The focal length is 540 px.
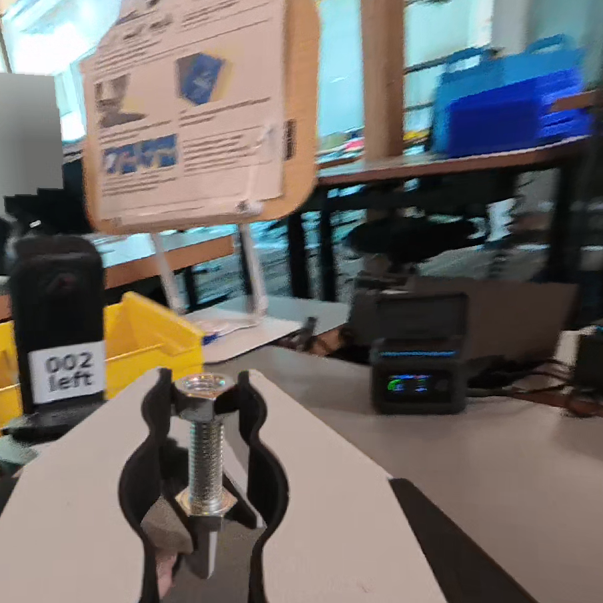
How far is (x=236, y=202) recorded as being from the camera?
662 millimetres

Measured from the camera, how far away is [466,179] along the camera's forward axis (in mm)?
1924

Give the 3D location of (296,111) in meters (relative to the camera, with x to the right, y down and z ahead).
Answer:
(-0.016, -0.197, 0.656)

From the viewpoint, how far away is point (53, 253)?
9.51 inches

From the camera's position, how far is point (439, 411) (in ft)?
1.518

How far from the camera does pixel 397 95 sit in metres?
3.096

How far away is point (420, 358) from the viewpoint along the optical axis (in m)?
0.458

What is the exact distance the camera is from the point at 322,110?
497.6cm

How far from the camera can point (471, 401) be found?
1.590 feet

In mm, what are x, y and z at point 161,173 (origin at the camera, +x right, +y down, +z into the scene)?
(-188, -158, 721)

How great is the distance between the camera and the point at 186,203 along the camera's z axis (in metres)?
0.705
